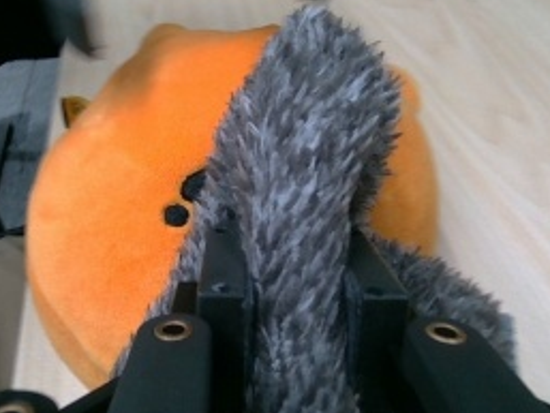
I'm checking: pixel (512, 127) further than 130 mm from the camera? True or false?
True

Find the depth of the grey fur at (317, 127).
87 mm

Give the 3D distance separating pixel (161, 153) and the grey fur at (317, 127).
61 mm

